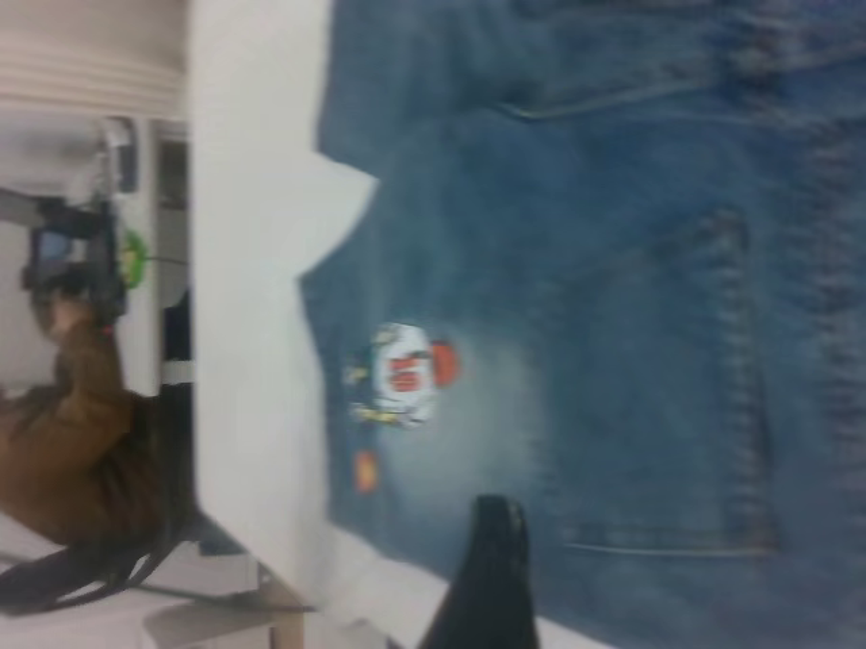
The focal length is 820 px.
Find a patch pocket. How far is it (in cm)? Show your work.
Location: (644, 354)
Opposite edges: (635, 252), (663, 552)
Apparent size = √((663 − 635)² + (552 − 252)²) = 301 px
Physical size ≈ 11.5 cm
Depth = focal length × physical size ÷ apparent size = 820 × 11.5 ÷ 301 = 31.3 cm
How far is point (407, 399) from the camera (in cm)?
46.4
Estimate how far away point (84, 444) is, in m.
2.028
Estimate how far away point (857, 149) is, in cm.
24.0
